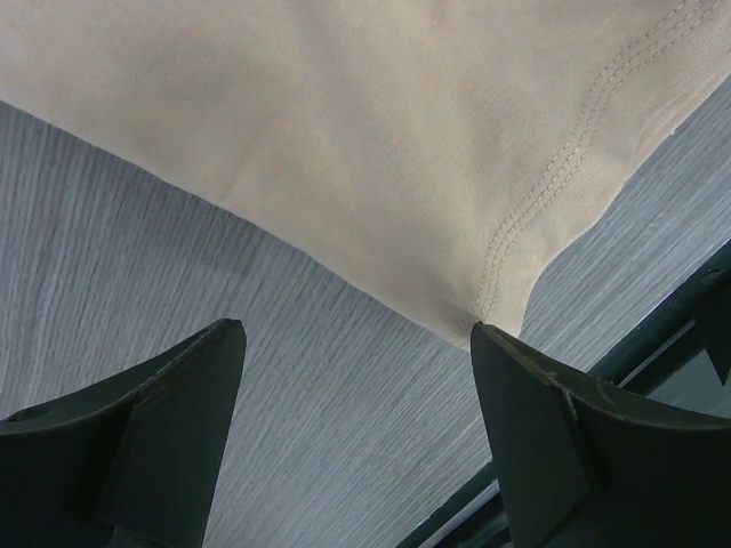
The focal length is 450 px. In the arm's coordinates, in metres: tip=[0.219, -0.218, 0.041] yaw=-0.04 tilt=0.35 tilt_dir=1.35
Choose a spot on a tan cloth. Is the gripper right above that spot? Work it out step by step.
Tan cloth: pixel (427, 143)
Where the gripper would land: (352, 284)
Gap right in the picture ≈ 0.024 m
Gap up in the picture ≈ 0.056 m
Picture right, in the arm's axes = (cos(yaw), sin(yaw)) = (cos(-0.04), sin(-0.04)) = (0.999, -0.040)
Picture up, in the arm's axes = (-sin(yaw), cos(yaw)) = (0.040, 0.999)
Move = gap right × picture right + gap up × picture up = 0.024 × (0.999, -0.040) + 0.056 × (0.040, 0.999) = (0.026, 0.055) m
Goal = tip + move = (0.219, -0.218) + (0.026, 0.055) = (0.245, -0.163) m
Distance to move = √(0.026² + 0.055²) = 0.061 m
Lined up (within 0.02 m)? 0.061 ≥ 0.02, so no
